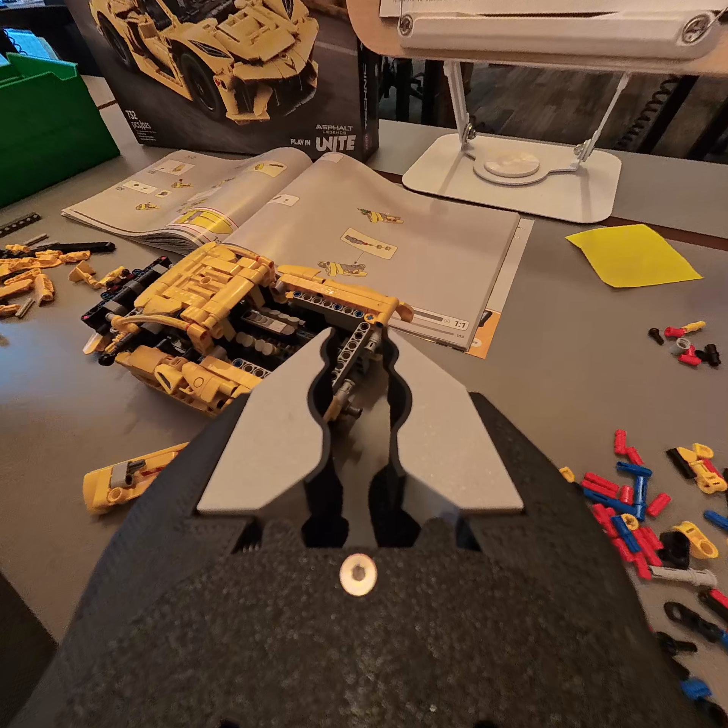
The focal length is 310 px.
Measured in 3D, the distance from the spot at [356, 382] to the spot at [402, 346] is 10.4 cm.
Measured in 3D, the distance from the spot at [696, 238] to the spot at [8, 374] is 60.4 cm.
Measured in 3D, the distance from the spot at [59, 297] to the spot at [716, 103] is 345.8 cm.
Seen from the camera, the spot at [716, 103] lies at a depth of 196.7 cm.
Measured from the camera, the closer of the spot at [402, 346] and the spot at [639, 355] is the spot at [402, 346].
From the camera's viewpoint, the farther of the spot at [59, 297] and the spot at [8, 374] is the spot at [59, 297].
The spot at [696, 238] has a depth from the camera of 28.2 cm.
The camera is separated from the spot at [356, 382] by 21.8 cm.
